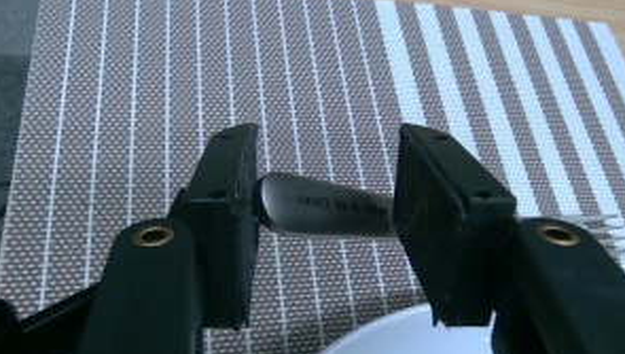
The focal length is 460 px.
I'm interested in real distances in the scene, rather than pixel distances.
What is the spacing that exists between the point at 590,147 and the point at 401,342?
151mm

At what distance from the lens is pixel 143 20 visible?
0.195 metres

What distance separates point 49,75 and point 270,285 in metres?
0.116

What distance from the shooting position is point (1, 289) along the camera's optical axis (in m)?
0.139

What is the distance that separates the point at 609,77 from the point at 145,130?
0.803ft

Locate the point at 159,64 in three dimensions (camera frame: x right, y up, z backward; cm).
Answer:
(-6.3, 4.6, -18.8)

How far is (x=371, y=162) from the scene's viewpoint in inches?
7.61

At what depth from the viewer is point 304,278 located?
16.5cm

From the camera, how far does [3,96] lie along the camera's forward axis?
0.823 metres

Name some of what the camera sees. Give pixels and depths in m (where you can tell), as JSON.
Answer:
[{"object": "striped placemat", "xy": [172, 64], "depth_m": 0.189}, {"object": "fork", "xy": [329, 213]}]

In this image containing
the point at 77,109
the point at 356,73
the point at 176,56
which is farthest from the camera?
the point at 356,73

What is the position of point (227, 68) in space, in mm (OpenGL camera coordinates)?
(-36, 46, -195)

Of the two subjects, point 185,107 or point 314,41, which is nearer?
point 185,107

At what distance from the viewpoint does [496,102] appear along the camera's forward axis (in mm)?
226

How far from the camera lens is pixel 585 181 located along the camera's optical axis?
219mm

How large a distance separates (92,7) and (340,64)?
4.30 inches

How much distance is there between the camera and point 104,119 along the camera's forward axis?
17.1 centimetres

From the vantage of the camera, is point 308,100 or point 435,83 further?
point 435,83
